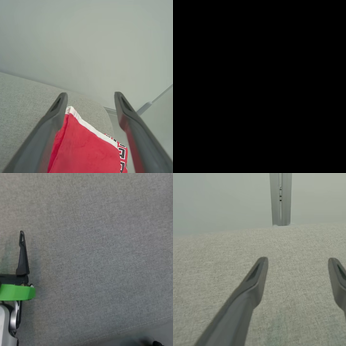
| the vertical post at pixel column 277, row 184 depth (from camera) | 53.2 cm |
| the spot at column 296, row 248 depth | 22.6 cm |
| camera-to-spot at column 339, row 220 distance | 62.3 cm |
